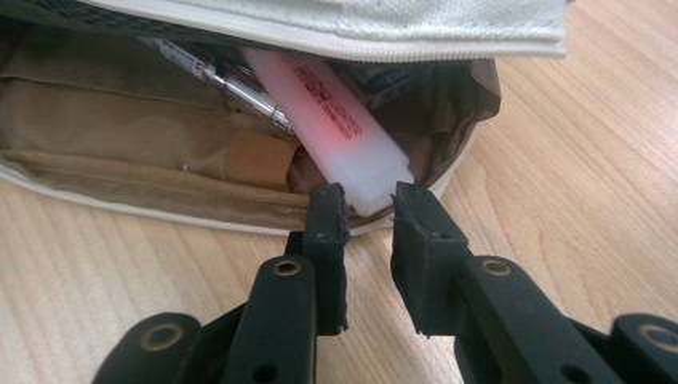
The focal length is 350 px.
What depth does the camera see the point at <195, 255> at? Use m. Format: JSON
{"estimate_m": 0.134}
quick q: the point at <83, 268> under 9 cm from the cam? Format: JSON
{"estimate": false}
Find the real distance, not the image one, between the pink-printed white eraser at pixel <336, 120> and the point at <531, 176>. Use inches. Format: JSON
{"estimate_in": 3.5}
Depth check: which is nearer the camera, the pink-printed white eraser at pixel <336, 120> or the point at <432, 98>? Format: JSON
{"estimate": "pink-printed white eraser at pixel <336, 120>"}
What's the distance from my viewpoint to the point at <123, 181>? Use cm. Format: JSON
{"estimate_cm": 13.9}
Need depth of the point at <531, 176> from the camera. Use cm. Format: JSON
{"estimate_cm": 14.2}
